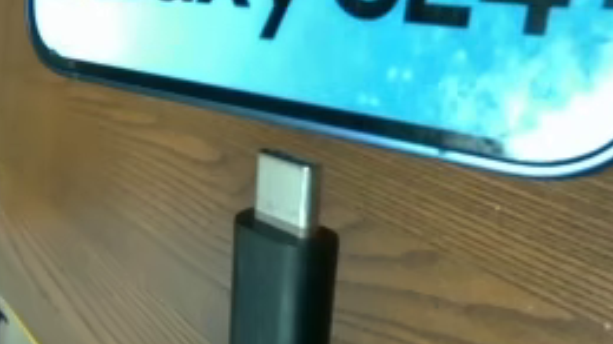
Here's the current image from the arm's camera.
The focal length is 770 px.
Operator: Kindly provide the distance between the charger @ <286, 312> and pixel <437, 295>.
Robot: 0.265 metres
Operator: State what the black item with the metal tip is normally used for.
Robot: Charging devices or transferring data
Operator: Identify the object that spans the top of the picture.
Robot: It is a phone with its screen lit up.
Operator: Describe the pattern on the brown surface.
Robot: It has a wood grain pattern of darker and lighter brown lines.
